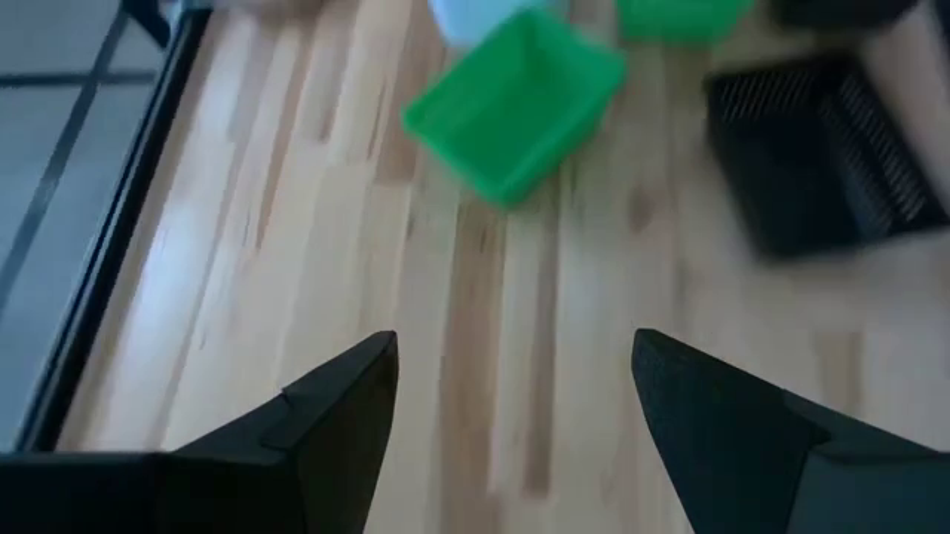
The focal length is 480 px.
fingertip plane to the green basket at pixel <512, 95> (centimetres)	38.4
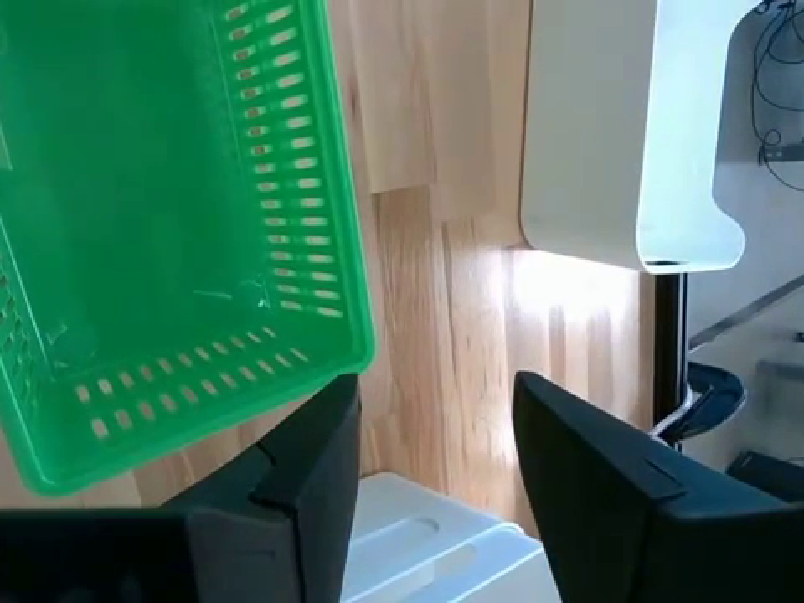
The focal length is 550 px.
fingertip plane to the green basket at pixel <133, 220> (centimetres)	10.7
